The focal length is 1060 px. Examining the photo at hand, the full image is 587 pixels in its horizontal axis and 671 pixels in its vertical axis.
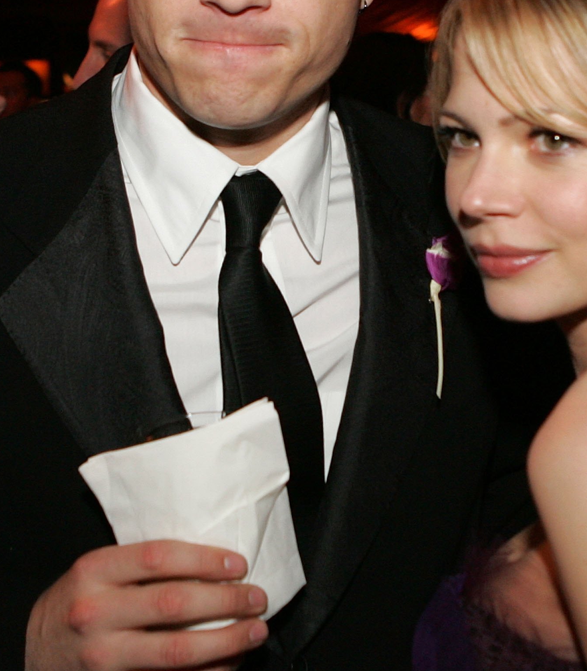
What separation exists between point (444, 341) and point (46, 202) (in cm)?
61

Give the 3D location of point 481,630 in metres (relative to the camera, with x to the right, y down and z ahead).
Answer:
(0.24, 0.38, 1.39)

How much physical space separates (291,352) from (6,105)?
2.71m

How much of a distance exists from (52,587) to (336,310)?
1.92ft

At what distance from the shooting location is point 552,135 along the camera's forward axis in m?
1.29

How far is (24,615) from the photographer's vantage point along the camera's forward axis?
1.29 m

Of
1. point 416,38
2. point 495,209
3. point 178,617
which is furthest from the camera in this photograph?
point 416,38

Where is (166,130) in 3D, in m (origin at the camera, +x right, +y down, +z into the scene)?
(-0.18, -0.30, 1.51)

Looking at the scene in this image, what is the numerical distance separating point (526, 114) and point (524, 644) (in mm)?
659

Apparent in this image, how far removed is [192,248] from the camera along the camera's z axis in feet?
5.04

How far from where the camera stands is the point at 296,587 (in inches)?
46.5

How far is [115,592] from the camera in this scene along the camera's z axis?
1107 mm

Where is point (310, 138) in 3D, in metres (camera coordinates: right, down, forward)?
(0.03, -0.30, 1.59)

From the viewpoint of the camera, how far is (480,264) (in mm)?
1362

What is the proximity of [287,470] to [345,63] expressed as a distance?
12.7ft

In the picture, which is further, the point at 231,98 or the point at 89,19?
the point at 89,19

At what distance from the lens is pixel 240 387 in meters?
1.41

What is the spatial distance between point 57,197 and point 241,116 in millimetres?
276

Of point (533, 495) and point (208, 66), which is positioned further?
point (208, 66)

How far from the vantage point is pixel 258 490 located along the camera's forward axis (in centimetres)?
106

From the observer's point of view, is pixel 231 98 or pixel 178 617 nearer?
pixel 178 617

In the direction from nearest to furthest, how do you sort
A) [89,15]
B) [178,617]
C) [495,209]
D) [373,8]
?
[178,617] < [495,209] < [373,8] < [89,15]

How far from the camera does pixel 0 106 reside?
11.0 feet
